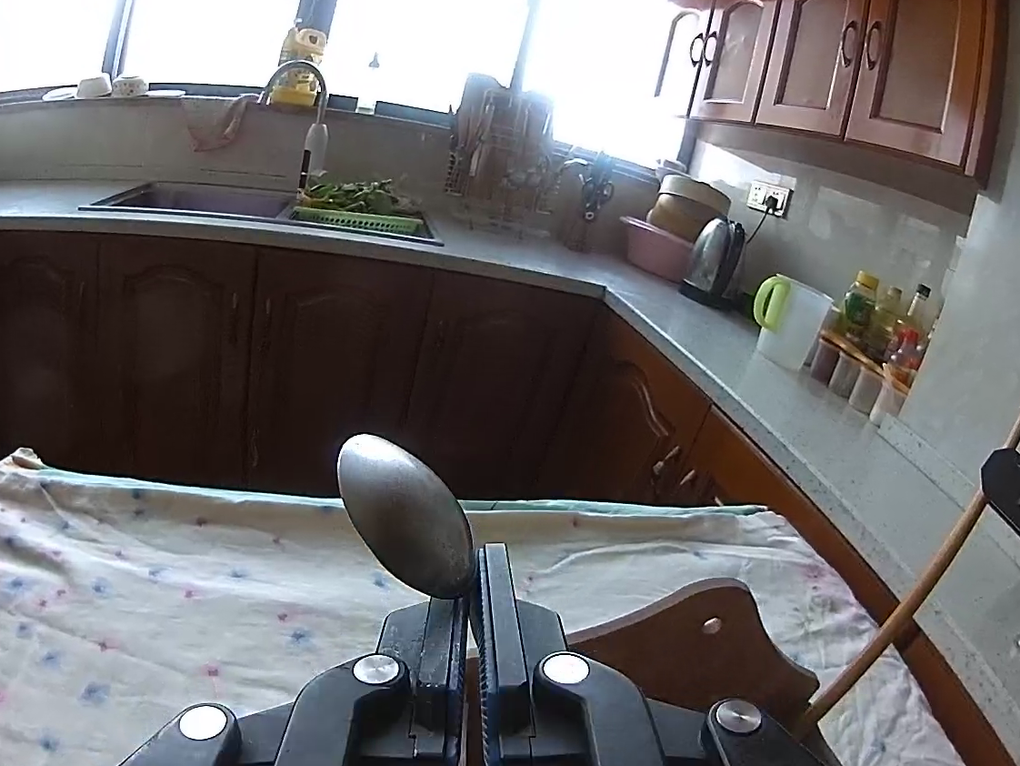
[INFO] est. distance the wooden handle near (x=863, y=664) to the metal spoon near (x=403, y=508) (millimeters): 164
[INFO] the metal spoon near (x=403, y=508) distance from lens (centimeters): 10
